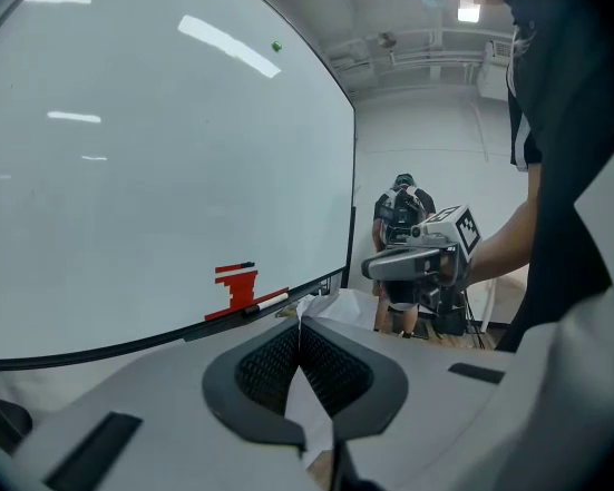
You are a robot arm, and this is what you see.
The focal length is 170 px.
**Give the range difference of point (259, 187) relative to point (193, 174). [inches]**
About 4.7 inches

**At what distance from the camera does point (406, 98) appear (inches)?**
About 67.1 inches

**Pick the farther one: point (310, 366) or point (295, 110).**
Point (295, 110)

**In terms of distance to the camera, which is greater: point (446, 295) or point (265, 209)?**
Point (265, 209)

**Measure how far point (265, 209) and point (310, 366) are from each other. [inches]**
About 13.1 inches

